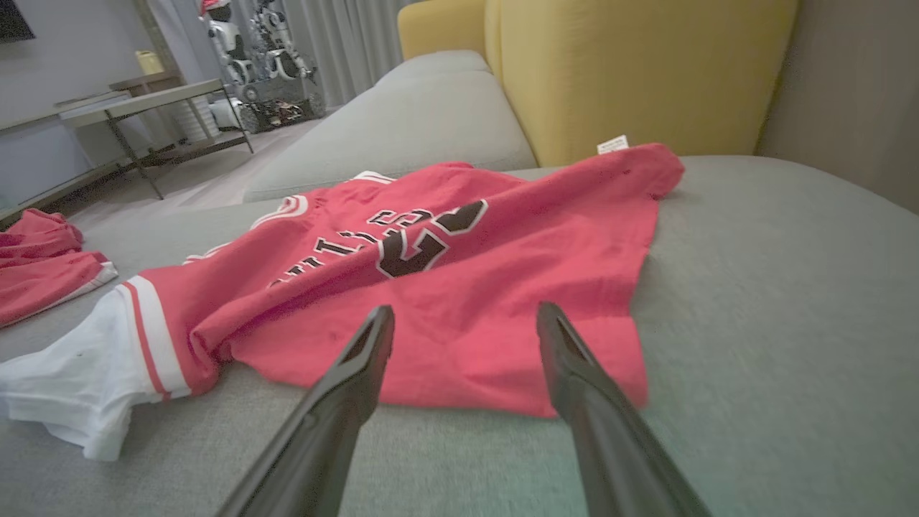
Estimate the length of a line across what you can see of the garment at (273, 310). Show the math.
True size ~ 34.7 cm
Edges: (73, 330), (637, 276)
Size in pixels = sqrt((637 - 73)**2 + (330 - 276)**2) = 567 px
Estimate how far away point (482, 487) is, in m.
0.150
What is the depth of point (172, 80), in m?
2.539
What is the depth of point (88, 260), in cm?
32.0
